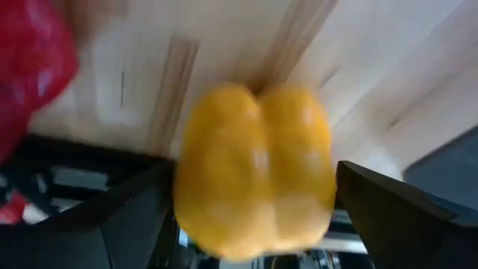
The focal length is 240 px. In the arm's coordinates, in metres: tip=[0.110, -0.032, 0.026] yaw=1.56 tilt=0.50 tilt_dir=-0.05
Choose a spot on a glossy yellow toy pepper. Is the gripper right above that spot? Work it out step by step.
Glossy yellow toy pepper: pixel (255, 181)
Going straight down, the gripper lands at: (261, 176)
Error right in the picture ≈ -0.004 m
Error up in the picture ≈ 0.021 m, ignoring height (the point only appears below the landing spot because of the viewpoint)
Picture right, in the arm's axes = (cos(yaw), sin(yaw)) = (cos(1.56), sin(1.56)) = (0.011, 1.000)
Picture up, in the arm's axes = (-sin(yaw), cos(yaw)) = (-1.000, 0.011)
Move = error right × picture right + error up × picture up = -0.004 × (0.011, 1.000) + 0.021 × (-1.000, 0.011) = (-0.021, -0.004) m
Goal = tip + move = (0.110, -0.032) + (-0.021, -0.004) = (0.089, -0.036) m
Distance to move = √((-0.021)² + (-0.004)²) = 0.021 m
Lined up (within 0.02 m)? 0.021 ≥ 0.02, so no
